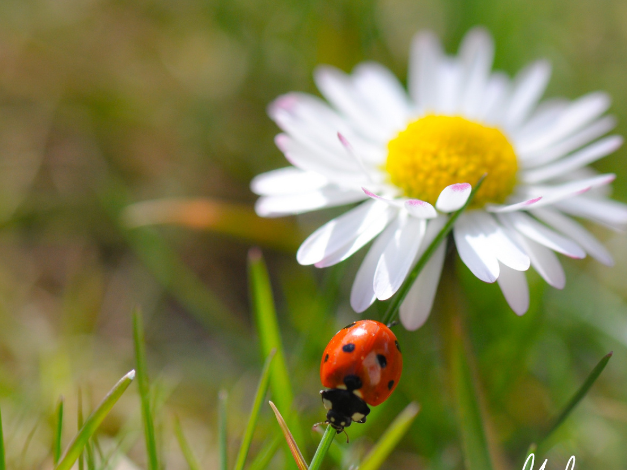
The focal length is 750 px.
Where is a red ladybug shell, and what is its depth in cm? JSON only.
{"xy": [363, 360], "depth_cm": 4.2}
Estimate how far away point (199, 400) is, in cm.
6.5
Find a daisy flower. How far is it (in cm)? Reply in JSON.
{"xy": [443, 170], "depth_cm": 4.9}
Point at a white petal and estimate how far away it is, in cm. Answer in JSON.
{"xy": [425, 279], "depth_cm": 4.6}
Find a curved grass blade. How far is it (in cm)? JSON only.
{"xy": [270, 335], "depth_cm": 5.2}
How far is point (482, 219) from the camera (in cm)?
4.8
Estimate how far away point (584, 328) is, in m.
0.06
